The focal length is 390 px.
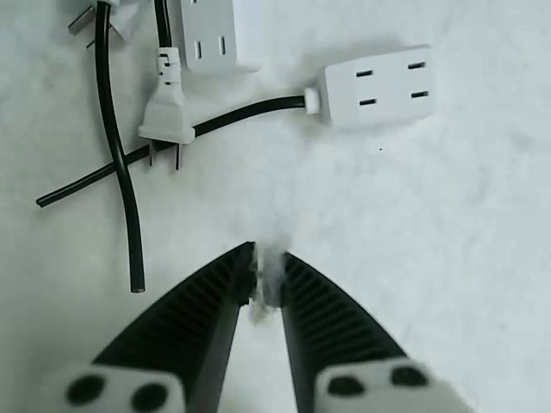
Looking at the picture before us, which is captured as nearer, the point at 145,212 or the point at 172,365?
the point at 172,365

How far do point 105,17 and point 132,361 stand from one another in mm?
143

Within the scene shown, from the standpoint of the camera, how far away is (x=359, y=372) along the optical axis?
79 millimetres

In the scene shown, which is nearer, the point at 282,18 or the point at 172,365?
the point at 172,365

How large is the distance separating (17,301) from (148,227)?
0.076 m

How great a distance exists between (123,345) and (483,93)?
180mm

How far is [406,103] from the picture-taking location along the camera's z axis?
0.162m

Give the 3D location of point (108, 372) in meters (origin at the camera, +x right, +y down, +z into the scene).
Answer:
(-0.034, 0.032, 0.076)

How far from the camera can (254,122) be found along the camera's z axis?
184 millimetres

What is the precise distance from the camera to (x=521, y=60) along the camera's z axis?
180mm

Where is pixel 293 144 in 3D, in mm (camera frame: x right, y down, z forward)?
(5, -29, 184)

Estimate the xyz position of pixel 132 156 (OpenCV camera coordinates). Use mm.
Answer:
(-71, -24, 182)

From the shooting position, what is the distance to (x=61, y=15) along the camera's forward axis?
7.10 inches

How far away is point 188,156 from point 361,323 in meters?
0.121

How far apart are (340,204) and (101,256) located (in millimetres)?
119

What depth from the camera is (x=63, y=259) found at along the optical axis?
0.624 ft

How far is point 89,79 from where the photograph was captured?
0.183 m

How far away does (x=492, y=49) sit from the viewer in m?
0.180

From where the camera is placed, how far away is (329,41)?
18.0 centimetres

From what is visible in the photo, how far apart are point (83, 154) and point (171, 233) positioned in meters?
0.056
